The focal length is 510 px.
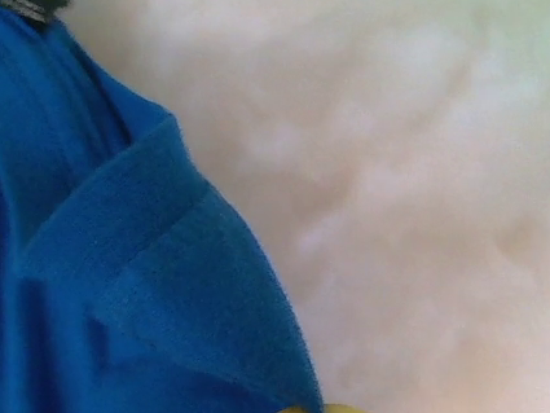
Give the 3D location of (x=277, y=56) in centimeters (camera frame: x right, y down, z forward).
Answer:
(0.1, -4.5, 15.7)

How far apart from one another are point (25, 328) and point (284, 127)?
10.2 centimetres

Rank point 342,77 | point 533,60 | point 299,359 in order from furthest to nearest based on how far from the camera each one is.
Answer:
point 342,77, point 533,60, point 299,359

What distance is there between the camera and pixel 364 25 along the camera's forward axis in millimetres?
147

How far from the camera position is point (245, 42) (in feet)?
0.53

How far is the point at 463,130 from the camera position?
0.13 metres

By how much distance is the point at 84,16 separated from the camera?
19.1 centimetres

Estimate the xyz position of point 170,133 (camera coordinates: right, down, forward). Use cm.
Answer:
(-2.8, -1.9, 13.9)

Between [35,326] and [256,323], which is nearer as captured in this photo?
[256,323]

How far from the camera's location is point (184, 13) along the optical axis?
17.3cm

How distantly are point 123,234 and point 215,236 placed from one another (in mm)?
24

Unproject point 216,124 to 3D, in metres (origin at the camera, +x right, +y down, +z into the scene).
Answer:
(-0.018, -0.025, 0.163)

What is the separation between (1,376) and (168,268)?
8.3 cm

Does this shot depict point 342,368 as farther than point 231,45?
No

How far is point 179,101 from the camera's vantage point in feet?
0.56

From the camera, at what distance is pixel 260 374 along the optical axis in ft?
0.36

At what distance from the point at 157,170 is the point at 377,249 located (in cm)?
6.2

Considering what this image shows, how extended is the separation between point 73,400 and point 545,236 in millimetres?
144

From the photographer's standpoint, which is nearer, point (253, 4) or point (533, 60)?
point (533, 60)

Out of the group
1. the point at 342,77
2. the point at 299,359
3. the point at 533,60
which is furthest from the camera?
the point at 342,77

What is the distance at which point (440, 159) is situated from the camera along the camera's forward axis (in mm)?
133

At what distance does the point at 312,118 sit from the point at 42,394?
0.12 meters

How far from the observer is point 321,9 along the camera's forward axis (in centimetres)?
15.3
